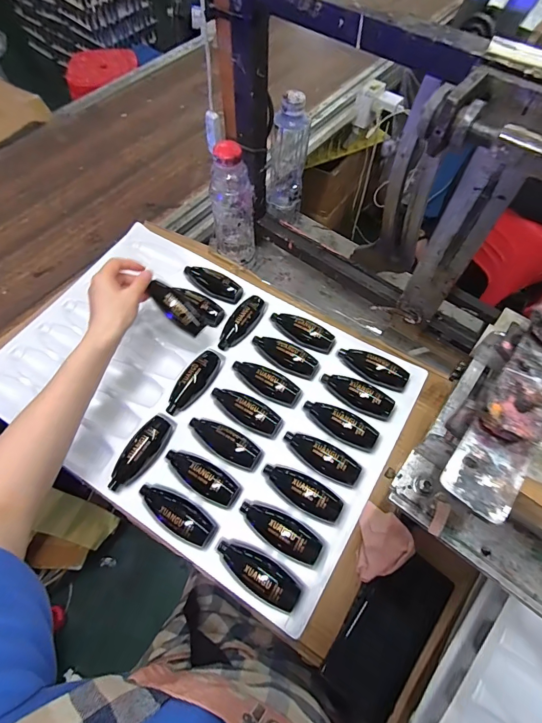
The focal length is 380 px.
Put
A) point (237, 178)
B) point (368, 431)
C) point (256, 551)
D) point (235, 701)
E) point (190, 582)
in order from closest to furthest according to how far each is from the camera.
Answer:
point (235, 701)
point (256, 551)
point (368, 431)
point (237, 178)
point (190, 582)

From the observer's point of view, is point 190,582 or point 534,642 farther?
point 190,582

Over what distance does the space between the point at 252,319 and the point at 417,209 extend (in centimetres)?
27.7

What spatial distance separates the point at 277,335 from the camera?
0.575m

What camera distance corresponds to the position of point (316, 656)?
1.343 ft

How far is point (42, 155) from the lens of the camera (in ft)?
2.926

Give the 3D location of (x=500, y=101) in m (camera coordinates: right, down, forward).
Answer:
(0.188, -0.213, 0.312)

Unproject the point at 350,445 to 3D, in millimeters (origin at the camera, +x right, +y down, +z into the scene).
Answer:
(103, 109, 490)

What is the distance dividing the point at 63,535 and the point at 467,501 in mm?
1085

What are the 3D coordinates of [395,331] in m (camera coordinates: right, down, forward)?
(0.200, -0.047, 0.607)

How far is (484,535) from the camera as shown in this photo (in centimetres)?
25.9

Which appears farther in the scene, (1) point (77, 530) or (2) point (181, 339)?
(1) point (77, 530)

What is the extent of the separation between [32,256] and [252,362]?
0.524m

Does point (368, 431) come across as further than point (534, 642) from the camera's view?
Yes

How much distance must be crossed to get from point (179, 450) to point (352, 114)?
104.8 cm

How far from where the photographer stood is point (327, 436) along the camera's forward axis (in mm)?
500

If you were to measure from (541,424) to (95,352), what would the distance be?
1.316 ft

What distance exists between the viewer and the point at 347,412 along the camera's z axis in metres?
0.514

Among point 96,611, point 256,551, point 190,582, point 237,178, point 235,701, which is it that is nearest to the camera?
point 235,701

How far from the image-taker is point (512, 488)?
7.27 inches

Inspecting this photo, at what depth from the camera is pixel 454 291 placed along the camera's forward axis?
1.713 ft

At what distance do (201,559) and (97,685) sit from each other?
0.224m

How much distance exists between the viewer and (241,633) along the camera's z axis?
55.6cm
